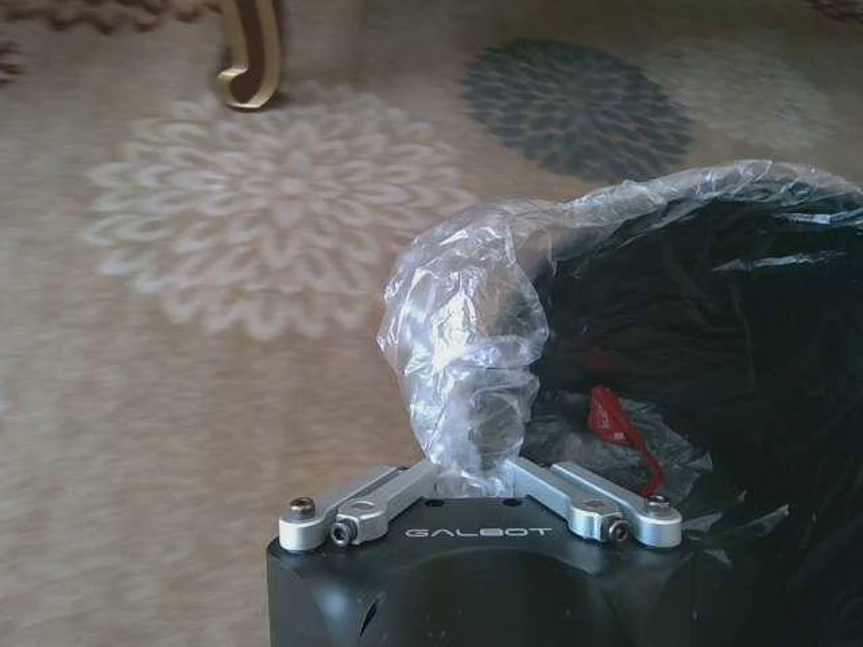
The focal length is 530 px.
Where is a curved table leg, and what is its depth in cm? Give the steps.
Location: (250, 77)
Opposite edges: (229, 54), (281, 54)
Apparent size = 281 - 229 = 52 px
Real size ≈ 6.2 cm
Depth = focal length * real size / apparent size = 530 * 6.2 / 52 = 63.2 cm
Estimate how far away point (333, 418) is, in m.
0.485
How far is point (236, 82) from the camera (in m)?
0.672
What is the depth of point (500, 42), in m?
0.895
